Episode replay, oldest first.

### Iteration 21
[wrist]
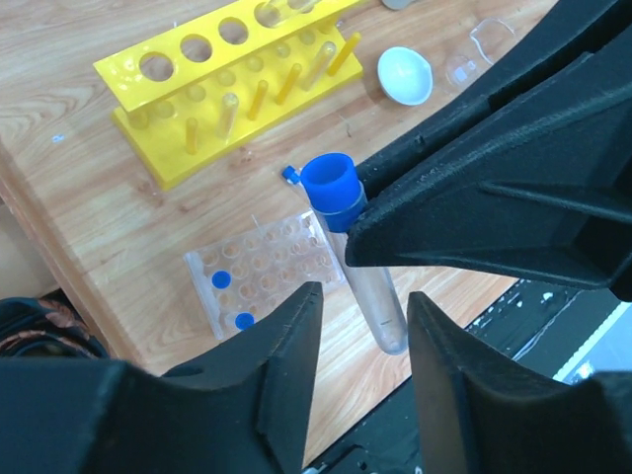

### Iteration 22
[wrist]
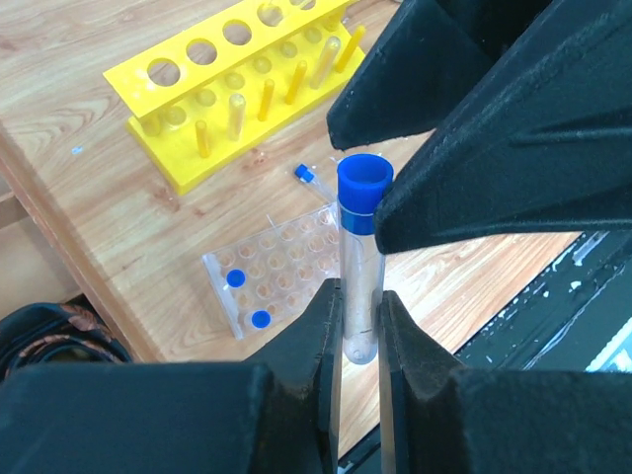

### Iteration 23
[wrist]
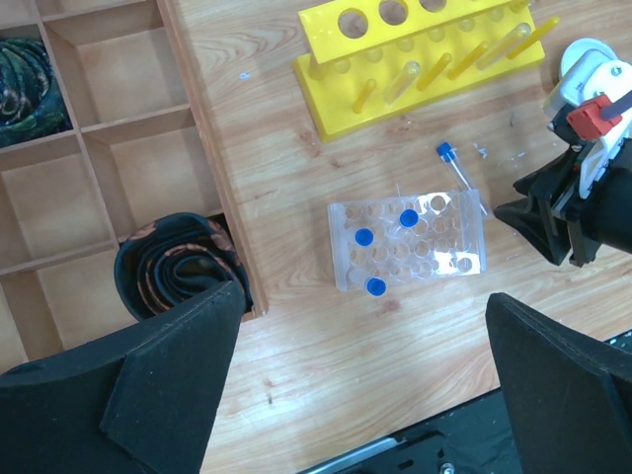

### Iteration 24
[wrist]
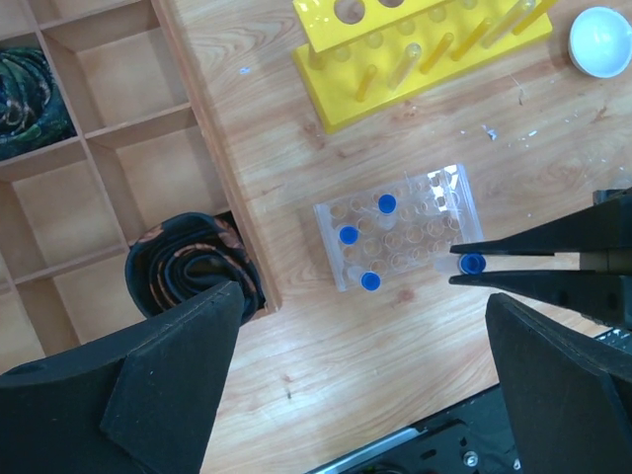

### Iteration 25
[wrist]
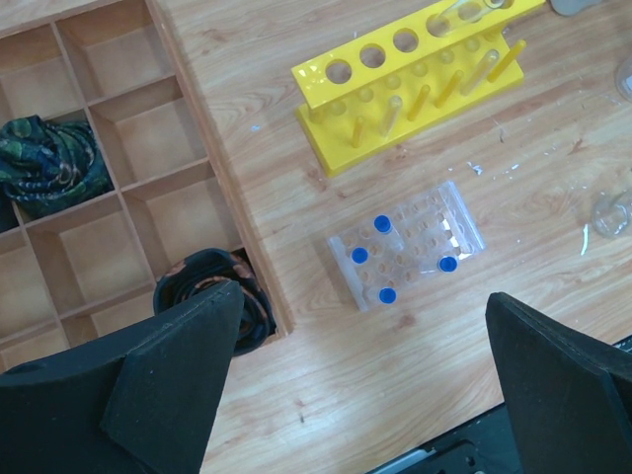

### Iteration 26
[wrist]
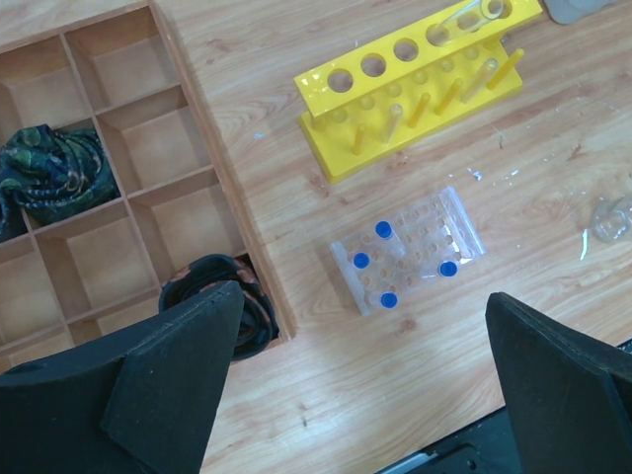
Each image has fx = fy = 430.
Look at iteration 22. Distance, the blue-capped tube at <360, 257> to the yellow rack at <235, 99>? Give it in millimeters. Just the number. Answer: 258
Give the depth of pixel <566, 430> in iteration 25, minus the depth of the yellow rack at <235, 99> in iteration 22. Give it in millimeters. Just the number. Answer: -246
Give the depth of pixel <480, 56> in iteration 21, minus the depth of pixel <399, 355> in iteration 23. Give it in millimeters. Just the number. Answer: 110
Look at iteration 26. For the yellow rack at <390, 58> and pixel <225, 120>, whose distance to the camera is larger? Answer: pixel <225, 120>
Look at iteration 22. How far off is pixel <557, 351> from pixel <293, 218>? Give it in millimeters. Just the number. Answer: 325
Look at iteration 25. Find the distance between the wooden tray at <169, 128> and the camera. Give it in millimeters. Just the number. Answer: 440
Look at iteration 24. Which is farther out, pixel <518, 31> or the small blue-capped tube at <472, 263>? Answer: pixel <518, 31>
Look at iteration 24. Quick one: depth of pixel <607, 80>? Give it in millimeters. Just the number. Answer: 389
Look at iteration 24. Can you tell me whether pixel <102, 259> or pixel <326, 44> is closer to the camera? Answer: pixel <326, 44>
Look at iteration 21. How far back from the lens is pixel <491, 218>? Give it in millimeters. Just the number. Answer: 108
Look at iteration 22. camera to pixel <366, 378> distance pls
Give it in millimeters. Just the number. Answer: 403
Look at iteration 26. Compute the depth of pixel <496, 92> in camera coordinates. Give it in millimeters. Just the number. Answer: 433
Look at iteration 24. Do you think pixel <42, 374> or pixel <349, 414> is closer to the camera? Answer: pixel <42, 374>
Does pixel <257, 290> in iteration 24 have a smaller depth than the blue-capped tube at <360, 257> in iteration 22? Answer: no
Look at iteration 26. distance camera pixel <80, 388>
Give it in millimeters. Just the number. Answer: 71
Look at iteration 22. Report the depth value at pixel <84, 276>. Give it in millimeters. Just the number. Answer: 326
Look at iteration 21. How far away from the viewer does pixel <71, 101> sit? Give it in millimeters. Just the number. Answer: 380
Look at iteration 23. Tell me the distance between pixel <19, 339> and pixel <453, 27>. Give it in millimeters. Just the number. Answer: 438
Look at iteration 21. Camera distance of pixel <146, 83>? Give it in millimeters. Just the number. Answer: 309
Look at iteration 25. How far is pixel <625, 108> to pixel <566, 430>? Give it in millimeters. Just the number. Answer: 488
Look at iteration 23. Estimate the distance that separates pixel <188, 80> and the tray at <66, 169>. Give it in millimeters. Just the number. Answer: 132
